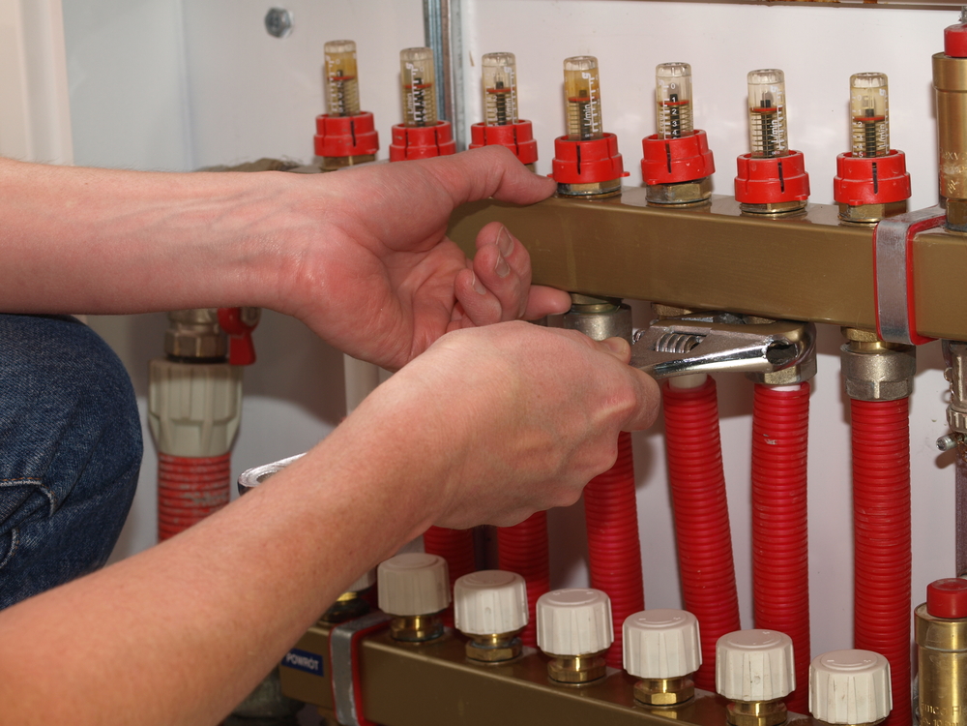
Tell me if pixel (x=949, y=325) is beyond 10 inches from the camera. Yes.
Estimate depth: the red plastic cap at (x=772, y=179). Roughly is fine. The camera is 30 inches from the red plastic cap at (x=772, y=179).
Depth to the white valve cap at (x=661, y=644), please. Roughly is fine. 31 inches, roughly.
